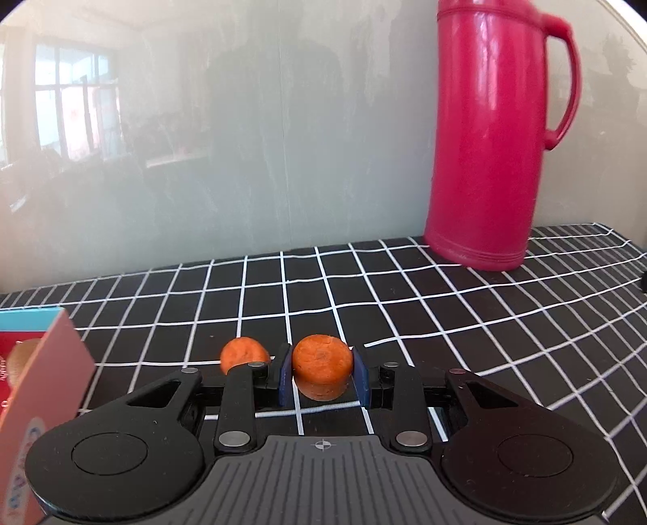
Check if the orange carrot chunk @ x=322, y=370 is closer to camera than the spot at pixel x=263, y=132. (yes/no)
Yes

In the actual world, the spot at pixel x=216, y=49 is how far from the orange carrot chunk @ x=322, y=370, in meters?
About 0.334 m apart.

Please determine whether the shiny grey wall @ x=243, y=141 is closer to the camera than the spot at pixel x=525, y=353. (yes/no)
No

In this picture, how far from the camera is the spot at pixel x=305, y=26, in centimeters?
It's roughly 24.6 cm from the lens.

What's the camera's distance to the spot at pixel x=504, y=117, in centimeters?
22.4 cm from the camera.

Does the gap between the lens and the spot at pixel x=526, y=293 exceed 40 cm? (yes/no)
No

